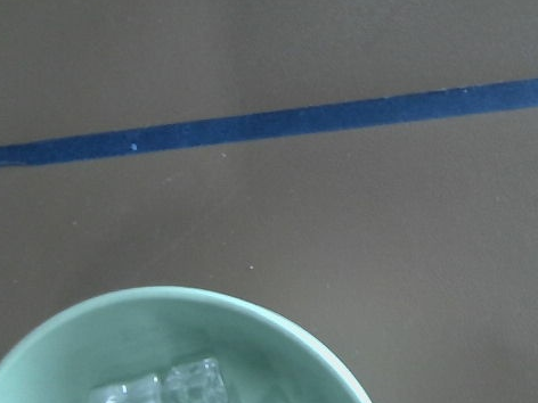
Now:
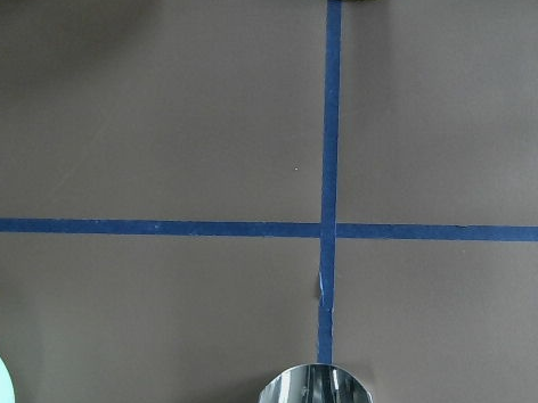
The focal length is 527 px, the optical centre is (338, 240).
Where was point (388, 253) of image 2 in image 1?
out of view
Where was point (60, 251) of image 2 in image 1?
[401, 156]
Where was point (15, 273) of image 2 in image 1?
[316, 211]
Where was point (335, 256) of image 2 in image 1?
out of view
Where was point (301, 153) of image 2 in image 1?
out of view
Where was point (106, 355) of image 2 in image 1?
[519, 346]
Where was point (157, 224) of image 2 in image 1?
out of view
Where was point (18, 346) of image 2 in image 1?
[340, 347]
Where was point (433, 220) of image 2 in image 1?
out of view
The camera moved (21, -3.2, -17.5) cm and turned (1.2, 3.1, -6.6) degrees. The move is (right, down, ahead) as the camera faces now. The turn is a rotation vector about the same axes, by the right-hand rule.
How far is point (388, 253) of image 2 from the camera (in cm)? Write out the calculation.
Match in image 1: out of view, so can't triangulate
Depth by eye ≈ 35.4 cm
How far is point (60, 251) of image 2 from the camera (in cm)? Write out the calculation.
Match in image 1: (401, 156)
Lens distortion: small
Corrected for the turn = (401, 156) rotated by (-1.2, -3.1, 6.6) degrees = (381, 174)
Parallax in x = 381 - 60 = 321 px
Pixels from centre = 381 - 338 = 43 px
Depth = (focal length × move right - pixels from centre × move ahead) / parallax = (527 × 21 - 43 × (-17.5)) / 321 = (11067 - (-752.5)) / 321 = 11819.5 / 321 = 36.8 cm
